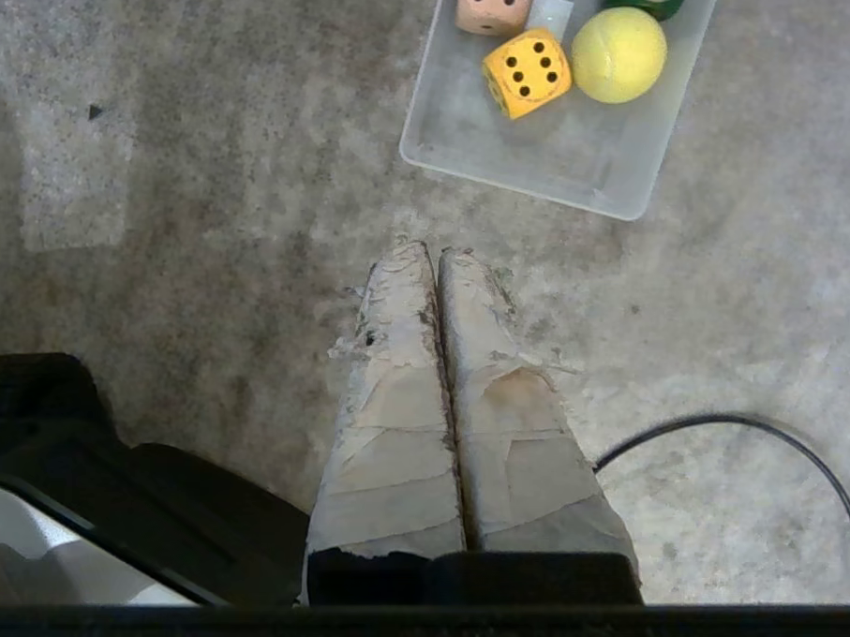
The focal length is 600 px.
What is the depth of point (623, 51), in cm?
41.2
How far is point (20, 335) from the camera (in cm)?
56.2
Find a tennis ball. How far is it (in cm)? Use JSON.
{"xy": [618, 48], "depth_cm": 41.2}
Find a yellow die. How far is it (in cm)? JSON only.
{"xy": [527, 71], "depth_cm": 42.8}
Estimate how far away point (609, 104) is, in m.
0.48
